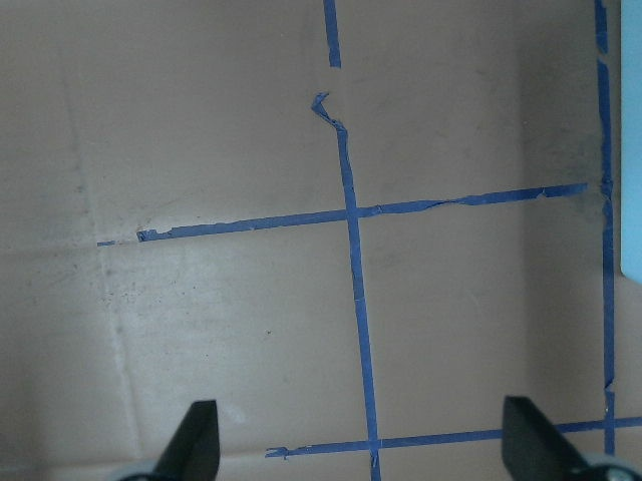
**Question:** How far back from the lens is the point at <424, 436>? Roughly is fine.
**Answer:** 48 cm.

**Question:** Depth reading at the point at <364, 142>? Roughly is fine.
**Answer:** 43 cm.

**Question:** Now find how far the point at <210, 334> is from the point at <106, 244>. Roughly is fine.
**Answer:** 13 cm.

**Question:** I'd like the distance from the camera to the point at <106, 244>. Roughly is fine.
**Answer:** 46 cm.

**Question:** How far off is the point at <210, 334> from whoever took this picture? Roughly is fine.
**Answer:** 47 cm.

